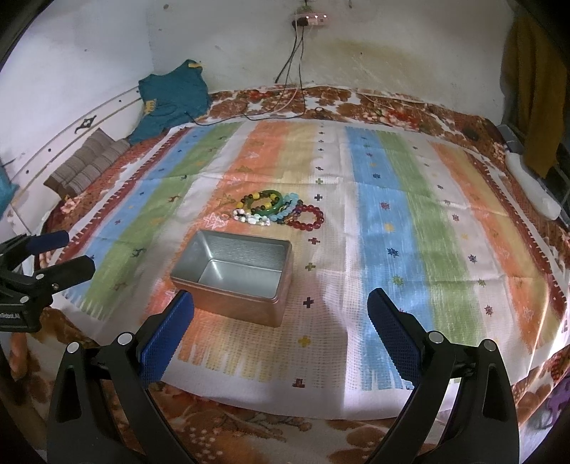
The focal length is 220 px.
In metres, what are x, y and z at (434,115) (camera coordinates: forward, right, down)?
(0.750, 0.715, -0.561)

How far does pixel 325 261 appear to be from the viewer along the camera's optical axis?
0.327 metres

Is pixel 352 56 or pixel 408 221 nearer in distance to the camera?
pixel 408 221

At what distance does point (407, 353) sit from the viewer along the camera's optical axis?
67 millimetres

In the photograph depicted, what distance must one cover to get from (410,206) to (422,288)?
0.654 ft

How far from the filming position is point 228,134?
0.689m

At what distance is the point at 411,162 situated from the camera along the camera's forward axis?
0.543 metres

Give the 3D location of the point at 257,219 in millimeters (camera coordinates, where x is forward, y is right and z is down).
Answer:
(404, -50, -25)

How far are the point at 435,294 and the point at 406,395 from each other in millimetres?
169

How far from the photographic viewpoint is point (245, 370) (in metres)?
0.217

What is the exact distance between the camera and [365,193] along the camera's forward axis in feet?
1.433

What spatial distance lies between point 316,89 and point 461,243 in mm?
940

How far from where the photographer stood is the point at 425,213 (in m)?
0.399

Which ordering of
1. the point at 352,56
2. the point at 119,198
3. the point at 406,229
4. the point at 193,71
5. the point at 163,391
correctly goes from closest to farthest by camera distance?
the point at 163,391 < the point at 406,229 < the point at 119,198 < the point at 352,56 < the point at 193,71

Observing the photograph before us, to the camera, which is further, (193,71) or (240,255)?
(193,71)

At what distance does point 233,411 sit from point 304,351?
110 millimetres

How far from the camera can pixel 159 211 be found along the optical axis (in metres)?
0.435

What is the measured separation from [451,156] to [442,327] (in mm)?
668

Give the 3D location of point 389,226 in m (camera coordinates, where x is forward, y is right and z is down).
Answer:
(0.380, 0.199, -0.013)

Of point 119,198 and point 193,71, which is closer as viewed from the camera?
point 119,198

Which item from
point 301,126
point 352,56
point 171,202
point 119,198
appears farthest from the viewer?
point 352,56

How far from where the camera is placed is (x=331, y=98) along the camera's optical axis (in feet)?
2.816

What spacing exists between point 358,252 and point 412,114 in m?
0.842
